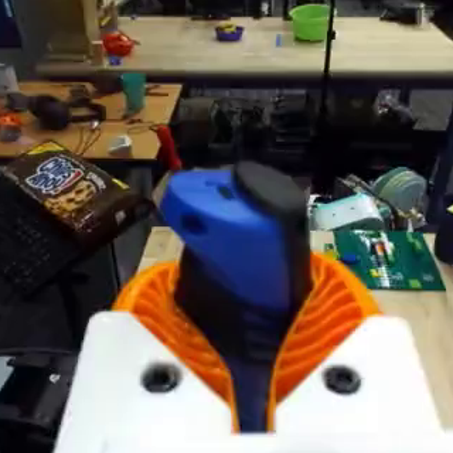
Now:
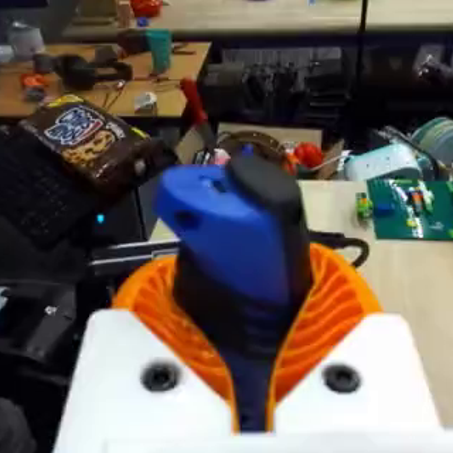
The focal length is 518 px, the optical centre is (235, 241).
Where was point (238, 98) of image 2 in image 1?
[207, 132]
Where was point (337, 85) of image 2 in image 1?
[302, 122]
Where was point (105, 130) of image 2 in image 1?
[86, 181]
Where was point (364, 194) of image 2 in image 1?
[331, 245]
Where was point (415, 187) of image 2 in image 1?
[377, 238]
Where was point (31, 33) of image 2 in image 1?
[5, 71]
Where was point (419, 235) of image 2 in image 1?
[382, 285]
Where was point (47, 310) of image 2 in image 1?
[51, 378]
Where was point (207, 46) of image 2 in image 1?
[178, 87]
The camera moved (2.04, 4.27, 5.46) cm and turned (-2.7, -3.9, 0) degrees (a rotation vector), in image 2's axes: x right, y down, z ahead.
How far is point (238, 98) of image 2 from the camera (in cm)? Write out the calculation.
Same point in image 1: (207, 132)
Lens distortion: small
With the camera's turn undone = (207, 132) rotated by (2.7, 3.9, 0) degrees = (242, 106)
Disparity in y = 106 − 98 = 8 px, too small to triangulate
Depth ≈ 299.8 cm
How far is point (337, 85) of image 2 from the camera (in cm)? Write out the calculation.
Same point in image 1: (302, 122)
Lens distortion: small
With the camera's turn undone = (302, 122) rotated by (2.7, 3.9, 0) degrees = (339, 94)
Disparity in y = 94 − 85 = 9 px, too small to triangulate
Depth ≈ 299.6 cm
